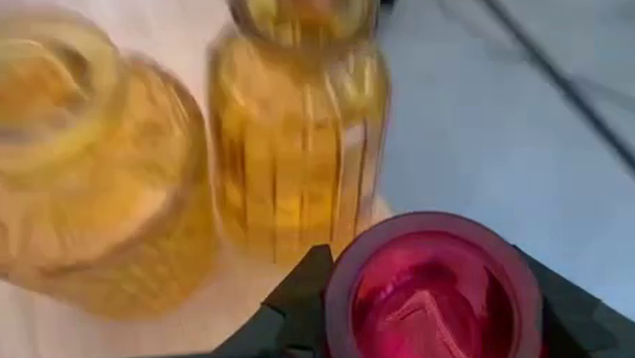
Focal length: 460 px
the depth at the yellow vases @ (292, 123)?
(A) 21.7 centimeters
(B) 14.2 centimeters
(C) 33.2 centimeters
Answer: (B)
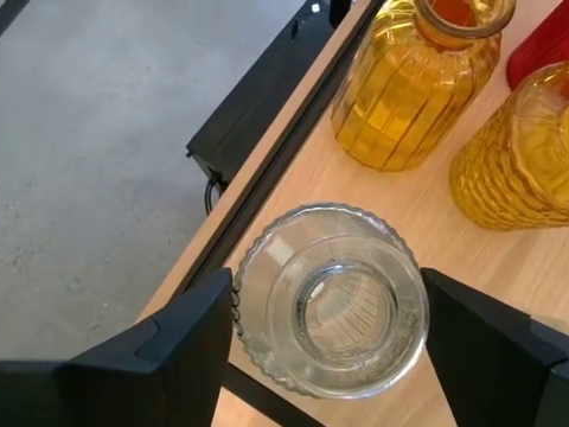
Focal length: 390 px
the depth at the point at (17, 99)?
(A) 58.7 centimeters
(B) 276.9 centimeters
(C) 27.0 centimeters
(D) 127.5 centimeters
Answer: (D)
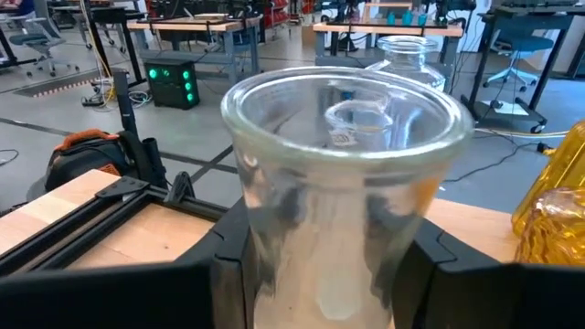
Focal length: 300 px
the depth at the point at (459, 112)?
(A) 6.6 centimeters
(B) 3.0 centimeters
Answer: (A)
